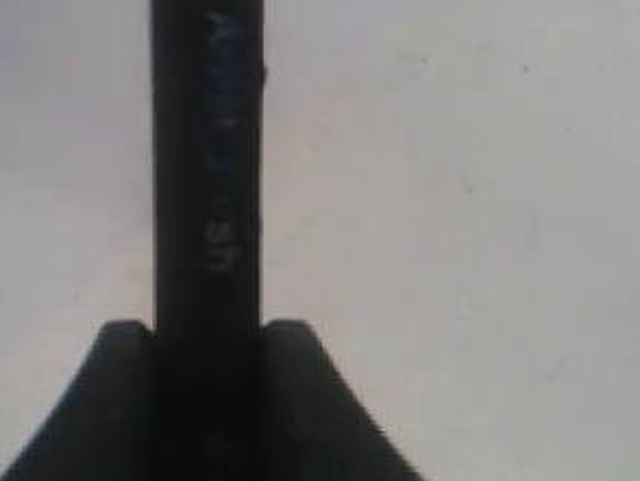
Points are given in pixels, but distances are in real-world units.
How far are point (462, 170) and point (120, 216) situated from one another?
0.059 m

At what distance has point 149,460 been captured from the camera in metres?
0.103

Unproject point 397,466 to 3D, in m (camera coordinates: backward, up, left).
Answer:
(-0.091, -0.018, -0.006)

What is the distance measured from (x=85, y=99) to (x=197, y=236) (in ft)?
0.177

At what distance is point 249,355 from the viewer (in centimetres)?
10.4

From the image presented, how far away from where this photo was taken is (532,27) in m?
0.176

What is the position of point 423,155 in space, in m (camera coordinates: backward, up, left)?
(-0.175, 0.014, -0.017)

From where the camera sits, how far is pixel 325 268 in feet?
0.571

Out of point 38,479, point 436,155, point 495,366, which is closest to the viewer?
point 38,479

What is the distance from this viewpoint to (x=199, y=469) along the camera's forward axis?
0.105m

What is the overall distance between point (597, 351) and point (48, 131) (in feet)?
0.375

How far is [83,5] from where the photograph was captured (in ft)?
0.458

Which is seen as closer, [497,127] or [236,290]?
[236,290]

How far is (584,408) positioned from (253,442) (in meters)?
0.121

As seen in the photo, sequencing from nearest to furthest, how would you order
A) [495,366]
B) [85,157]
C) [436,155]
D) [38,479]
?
1. [38,479]
2. [85,157]
3. [436,155]
4. [495,366]

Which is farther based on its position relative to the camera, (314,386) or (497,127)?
(497,127)

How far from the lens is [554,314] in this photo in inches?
7.91

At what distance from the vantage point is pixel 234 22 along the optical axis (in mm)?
93

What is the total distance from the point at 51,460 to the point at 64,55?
69 mm

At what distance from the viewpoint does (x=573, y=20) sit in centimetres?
17.9

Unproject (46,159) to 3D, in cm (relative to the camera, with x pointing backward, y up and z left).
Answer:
(-14.5, 1.1, 3.8)

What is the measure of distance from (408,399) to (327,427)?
98mm

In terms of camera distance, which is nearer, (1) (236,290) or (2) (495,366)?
(1) (236,290)
